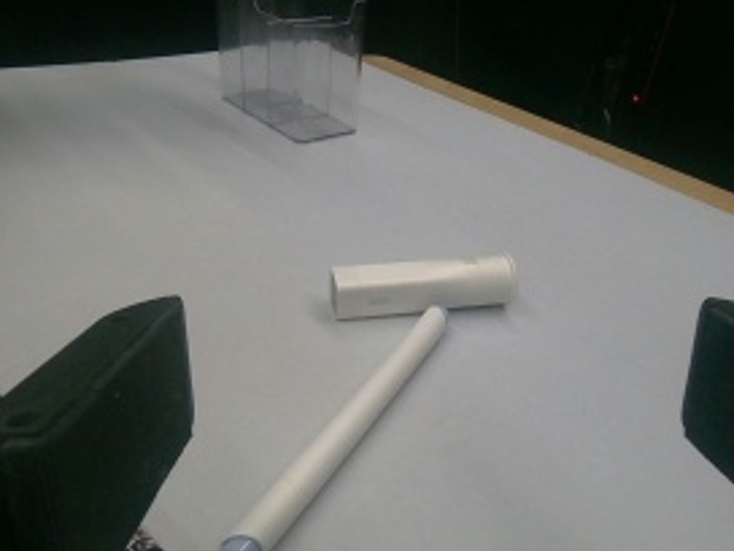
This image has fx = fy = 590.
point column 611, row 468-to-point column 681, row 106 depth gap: 1639 millimetres
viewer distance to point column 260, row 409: 225 millimetres
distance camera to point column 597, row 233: 376 millimetres
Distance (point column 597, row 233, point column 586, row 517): 222 millimetres
